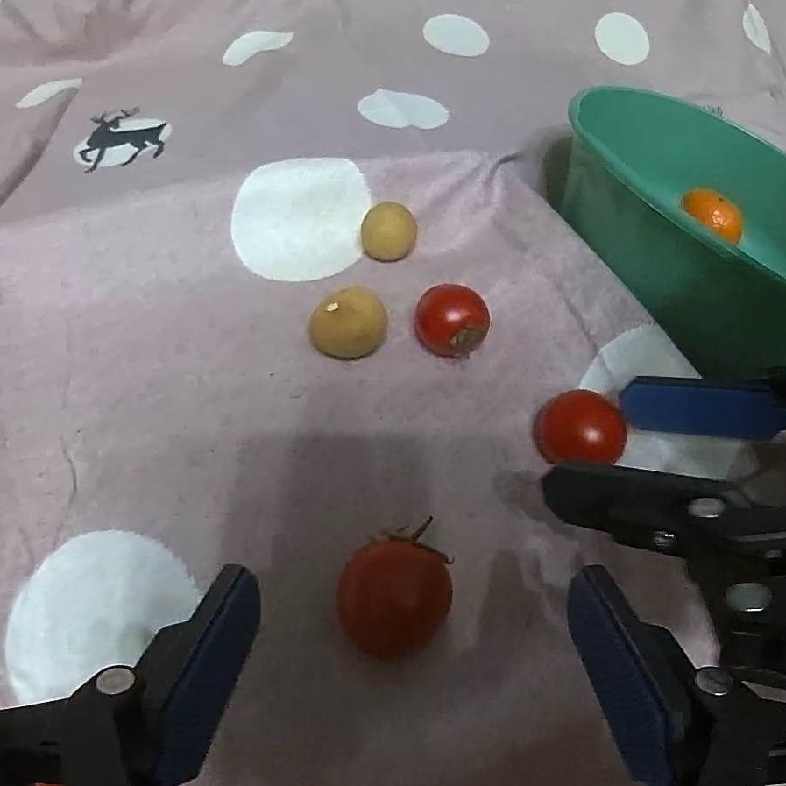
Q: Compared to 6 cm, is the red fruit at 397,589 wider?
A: No.
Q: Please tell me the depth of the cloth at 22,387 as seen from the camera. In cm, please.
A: 16.9 cm.
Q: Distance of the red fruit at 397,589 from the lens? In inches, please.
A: 5.1 in.
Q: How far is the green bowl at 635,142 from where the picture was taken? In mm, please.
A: 276 mm.
